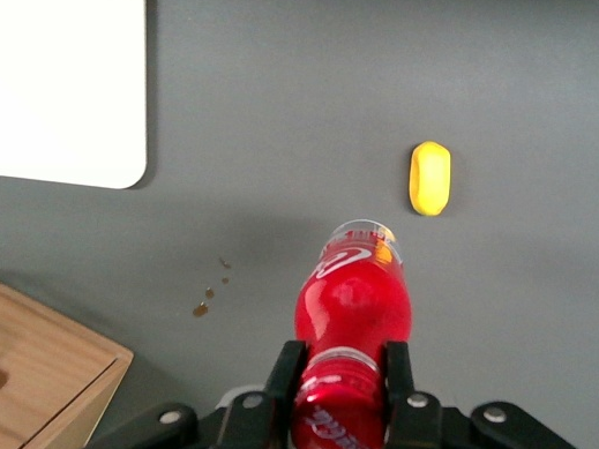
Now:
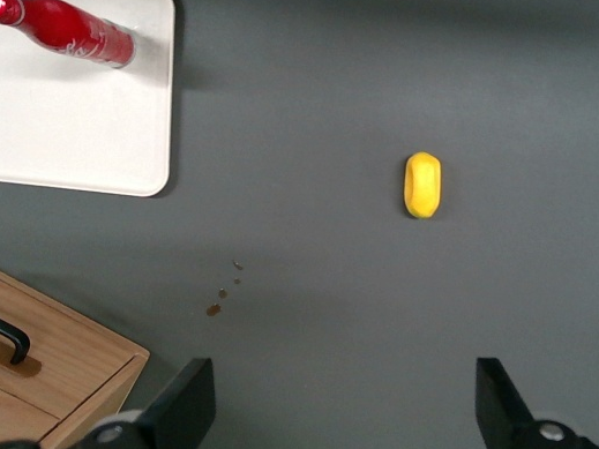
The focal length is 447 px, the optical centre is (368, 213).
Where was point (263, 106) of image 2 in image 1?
[250, 87]
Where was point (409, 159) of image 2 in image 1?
[415, 149]
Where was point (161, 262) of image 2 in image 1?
[141, 259]
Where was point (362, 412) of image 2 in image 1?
hidden
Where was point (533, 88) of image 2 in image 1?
[561, 67]
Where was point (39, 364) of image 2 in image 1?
[6, 375]
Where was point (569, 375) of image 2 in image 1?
[585, 383]
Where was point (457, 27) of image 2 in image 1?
out of view
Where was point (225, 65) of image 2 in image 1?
[205, 39]
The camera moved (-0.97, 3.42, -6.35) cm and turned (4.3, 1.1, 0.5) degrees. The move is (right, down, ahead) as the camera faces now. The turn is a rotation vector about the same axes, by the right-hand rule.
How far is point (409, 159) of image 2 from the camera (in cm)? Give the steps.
Same point in image 1: (415, 149)
Lens distortion: small
Corrected for the turn = (415, 149) rotated by (-4.3, -1.1, -0.5) degrees = (406, 183)
Disparity in y = 183 − 159 = 24 px
Pixels from centre = 183 − 213 = -30 px
Depth = (focal length × move down − pixels from centre × move ahead) / disparity = (447 × 3.42 − (-30) × (-6.35)) / 24 = (1528.74 − 190.5) / 24 = 1338.24 / 24 = 55.8 cm
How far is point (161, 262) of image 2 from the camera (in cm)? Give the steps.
Same point in image 1: (141, 259)
Lens distortion: small
Corrected for the turn = (141, 259) rotated by (-4.3, -1.1, -0.5) degrees = (128, 296)
Disparity in y = 296 − 262 = 34 px
Pixels from centre = 296 − 213 = 83 px
Depth = (focal length × move down − pixels from centre × move ahead) / disparity = (447 × 3.42 − 83 × (-6.35)) / 34 = (1528.74 − (-527.05)) / 34 = 2055.79 / 34 = 60.5 cm
